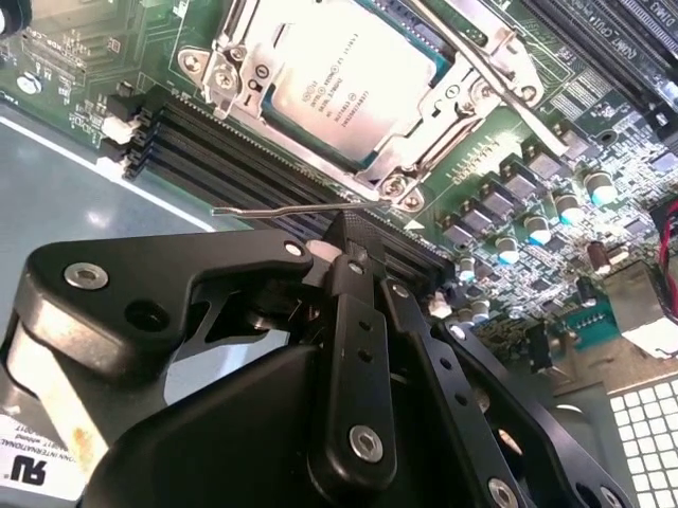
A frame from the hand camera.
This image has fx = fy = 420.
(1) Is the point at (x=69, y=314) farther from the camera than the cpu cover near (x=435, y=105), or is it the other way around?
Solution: the cpu cover near (x=435, y=105)
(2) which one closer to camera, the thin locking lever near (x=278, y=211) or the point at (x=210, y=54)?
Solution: the point at (x=210, y=54)
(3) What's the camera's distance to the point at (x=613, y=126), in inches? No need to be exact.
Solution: 5 inches
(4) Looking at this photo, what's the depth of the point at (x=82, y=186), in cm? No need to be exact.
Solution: 17 centimetres
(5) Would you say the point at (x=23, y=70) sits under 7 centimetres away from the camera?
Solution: no
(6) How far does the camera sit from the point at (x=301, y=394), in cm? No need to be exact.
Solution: 7 centimetres
